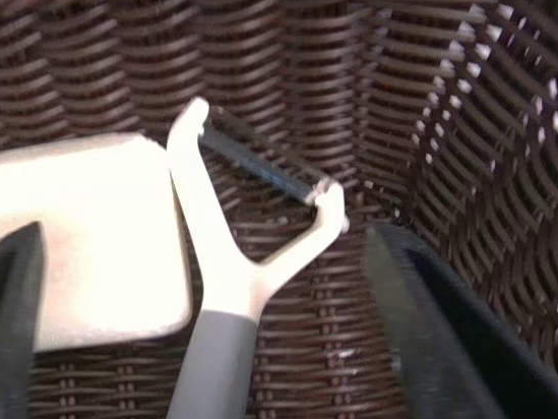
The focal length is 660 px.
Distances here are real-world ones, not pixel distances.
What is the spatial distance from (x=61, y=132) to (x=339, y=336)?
0.112m

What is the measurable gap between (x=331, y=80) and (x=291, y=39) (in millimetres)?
21

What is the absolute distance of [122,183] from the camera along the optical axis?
17.8cm

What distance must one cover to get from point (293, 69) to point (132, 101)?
0.157ft

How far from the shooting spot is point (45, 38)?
17.4 cm

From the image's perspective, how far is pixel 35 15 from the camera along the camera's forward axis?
170 mm

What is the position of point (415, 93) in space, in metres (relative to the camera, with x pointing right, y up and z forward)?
(0.038, 0.033, 0.205)

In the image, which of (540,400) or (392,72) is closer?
(540,400)

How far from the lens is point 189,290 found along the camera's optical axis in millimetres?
199

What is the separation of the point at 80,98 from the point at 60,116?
10 millimetres

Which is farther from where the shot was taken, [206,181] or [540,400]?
[206,181]

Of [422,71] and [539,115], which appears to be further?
[422,71]

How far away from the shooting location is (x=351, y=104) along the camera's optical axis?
21.0 centimetres

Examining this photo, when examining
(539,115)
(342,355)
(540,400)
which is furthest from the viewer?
(342,355)

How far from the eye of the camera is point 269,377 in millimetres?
215

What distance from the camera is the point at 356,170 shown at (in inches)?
9.25

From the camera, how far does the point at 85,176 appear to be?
176 millimetres

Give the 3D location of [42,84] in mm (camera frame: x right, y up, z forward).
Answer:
(-69, 37, 186)

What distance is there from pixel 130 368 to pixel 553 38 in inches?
6.01

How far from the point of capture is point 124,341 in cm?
19.8

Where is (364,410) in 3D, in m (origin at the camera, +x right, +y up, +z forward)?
(0.026, -0.063, 0.211)

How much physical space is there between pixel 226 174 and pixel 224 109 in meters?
0.029

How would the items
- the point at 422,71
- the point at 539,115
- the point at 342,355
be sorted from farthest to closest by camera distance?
the point at 342,355, the point at 422,71, the point at 539,115
